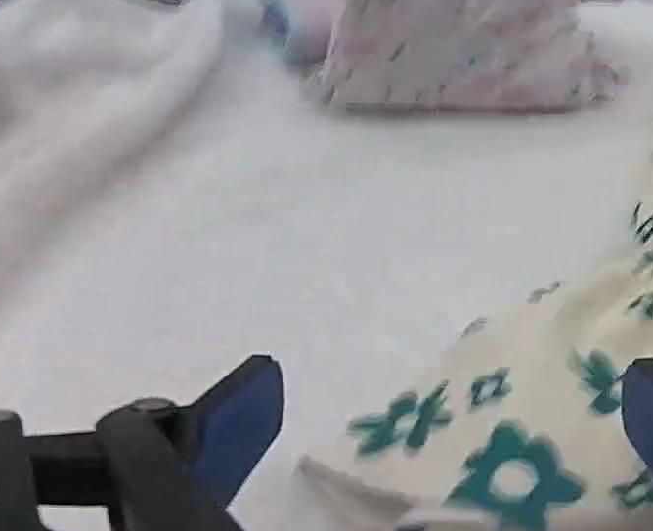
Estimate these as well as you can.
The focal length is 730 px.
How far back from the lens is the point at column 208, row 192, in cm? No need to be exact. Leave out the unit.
32
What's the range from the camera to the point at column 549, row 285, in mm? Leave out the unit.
260
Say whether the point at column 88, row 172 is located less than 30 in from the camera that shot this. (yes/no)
Yes.
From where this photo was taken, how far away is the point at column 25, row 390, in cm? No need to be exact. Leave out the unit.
22
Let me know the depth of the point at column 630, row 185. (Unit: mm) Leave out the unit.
316
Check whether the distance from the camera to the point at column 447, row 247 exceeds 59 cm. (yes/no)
No.
